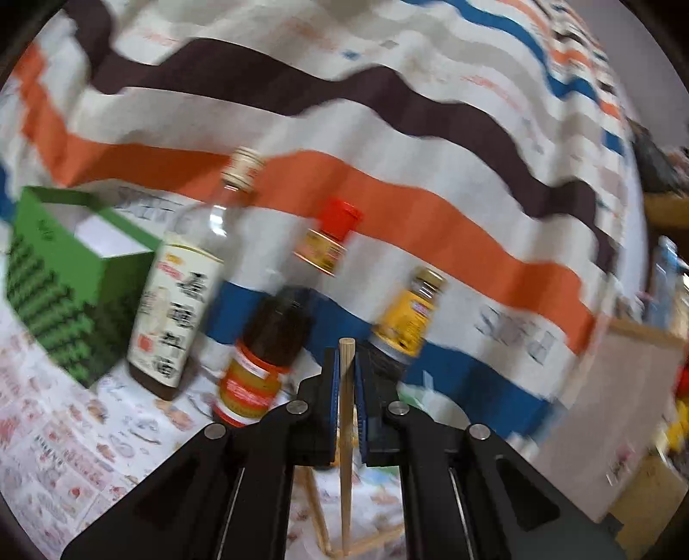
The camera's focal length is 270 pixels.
Query: Estimate depth: the surface at (409, 395). Report lengths in cm.
Result: 31.4cm
Query: please estimate depth for the surface at (520, 367)
Report lengths in cm.
Result: 22.6cm
Query: Estimate the distance from the camera to the surface at (455, 115). Report lengths in cm.
Result: 23.3cm
Query: Kindly provide the distance between the surface at (283, 220) and the surface at (409, 395). Report lengths in cm.
Result: 25.8cm
